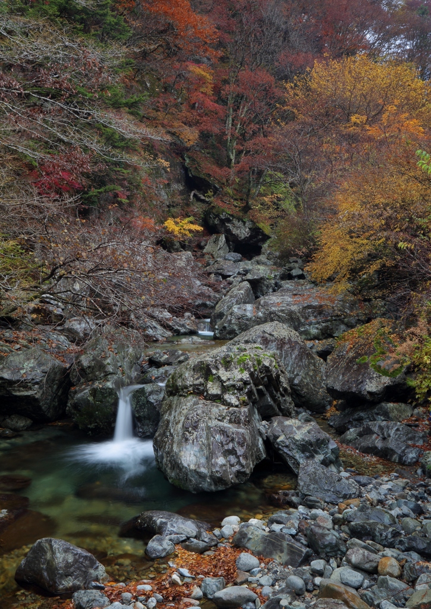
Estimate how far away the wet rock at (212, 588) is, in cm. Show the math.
Endpoints: (200, 587), (225, 587)
Physical size ~ 24.2 cm
Size in pixels = 225 - 200 = 25 px
Focal length ~ 390 px
Distance = focal length * physical size / size in pixels = 390 * 24.2 / 25 = 377.5 cm
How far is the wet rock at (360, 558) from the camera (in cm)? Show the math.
Endpoints: (345, 553), (378, 565)
Physical size ~ 34.6 cm
Size in pixels = sqrt((378 - 345)**2 + (565 - 553)**2) = 35 px
Distance = focal length * physical size / size in pixels = 390 * 34.6 / 35 = 385.5 cm
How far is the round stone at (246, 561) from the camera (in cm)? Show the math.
Endpoints: (235, 562), (259, 562)
Physical size ~ 25.5 cm
Size in pixels = 259 - 235 = 24 px
Distance = focal length * physical size / size in pixels = 390 * 25.5 / 24 = 414.4 cm
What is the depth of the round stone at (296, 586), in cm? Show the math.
Endpoints: (285, 585), (305, 585)
Physical size ~ 18.8 cm
Size in pixels = 305 - 285 = 20 px
Distance = focal length * physical size / size in pixels = 390 * 18.8 / 20 = 366.6 cm
